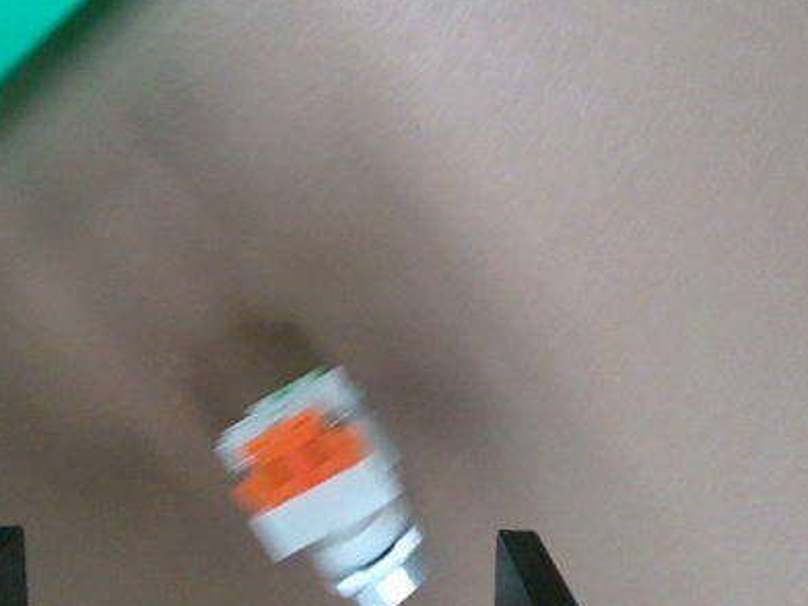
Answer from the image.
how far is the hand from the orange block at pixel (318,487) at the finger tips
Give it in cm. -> 5.3
